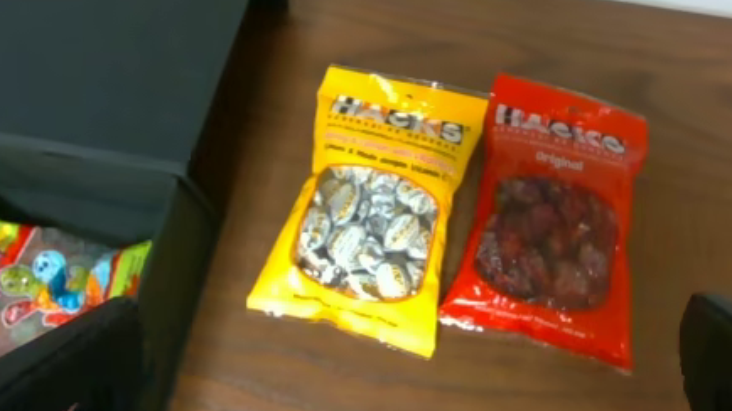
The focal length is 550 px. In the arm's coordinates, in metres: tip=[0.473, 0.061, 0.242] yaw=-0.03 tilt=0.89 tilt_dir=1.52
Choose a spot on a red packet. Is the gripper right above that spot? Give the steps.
Red packet: pixel (542, 282)
Where the gripper would land: (393, 389)
Offset right in the image ≈ 0.086 m
Offset up in the image ≈ 0.057 m
Image right, in the arm's axes = (cos(yaw), sin(yaw)) = (cos(-0.03), sin(-0.03)) = (1.000, -0.030)
Image up, in the arm's axes = (-sin(yaw), cos(yaw)) = (0.030, 1.000)
Move = offset right × image right + offset up × image up = 0.086 × (1.000, -0.030) + 0.057 × (0.030, 1.000) = (0.088, 0.054) m
New position = tip + move = (0.473, 0.061) + (0.088, 0.054) = (0.561, 0.115) m
Length of the move = √(0.088² + 0.054²) = 0.103 m
Lined up (within 0.02 m)? 0.103 ≥ 0.02, so no
